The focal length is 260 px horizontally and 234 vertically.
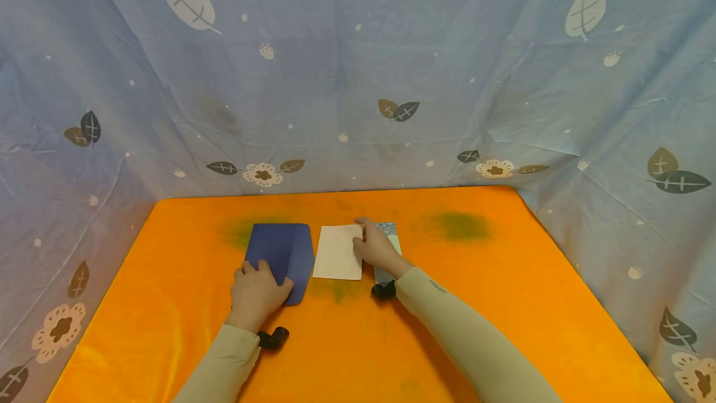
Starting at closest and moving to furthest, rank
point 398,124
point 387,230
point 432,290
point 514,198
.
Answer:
point 432,290, point 398,124, point 387,230, point 514,198

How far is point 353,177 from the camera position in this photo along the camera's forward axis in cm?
70.4

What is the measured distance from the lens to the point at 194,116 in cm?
50.7

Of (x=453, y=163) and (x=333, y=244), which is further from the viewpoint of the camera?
(x=453, y=163)

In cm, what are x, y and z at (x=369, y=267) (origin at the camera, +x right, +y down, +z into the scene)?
(2.7, 16.0, 57.0)

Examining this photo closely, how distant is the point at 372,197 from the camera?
0.723m

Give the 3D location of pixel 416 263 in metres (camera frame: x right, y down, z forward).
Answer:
(0.137, 0.156, 0.594)

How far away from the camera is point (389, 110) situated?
54.1cm

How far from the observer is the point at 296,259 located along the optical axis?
1.902 feet

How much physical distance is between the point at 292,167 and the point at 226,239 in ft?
0.799

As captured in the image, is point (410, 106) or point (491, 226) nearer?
point (410, 106)

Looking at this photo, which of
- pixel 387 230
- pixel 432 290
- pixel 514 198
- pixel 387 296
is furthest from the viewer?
pixel 514 198

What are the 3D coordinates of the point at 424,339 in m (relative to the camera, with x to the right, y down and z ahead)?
(0.125, 0.282, 0.481)

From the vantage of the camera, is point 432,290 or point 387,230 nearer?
point 432,290

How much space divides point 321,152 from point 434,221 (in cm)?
34.6

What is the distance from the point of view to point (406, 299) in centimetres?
45.7

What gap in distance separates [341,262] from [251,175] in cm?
32.7

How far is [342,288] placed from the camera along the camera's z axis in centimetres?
54.2

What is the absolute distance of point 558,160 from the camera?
0.627m

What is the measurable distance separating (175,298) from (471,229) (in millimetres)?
674

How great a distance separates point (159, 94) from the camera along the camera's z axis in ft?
1.527

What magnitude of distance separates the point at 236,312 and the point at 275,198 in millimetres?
359

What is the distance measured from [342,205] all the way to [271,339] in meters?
0.372
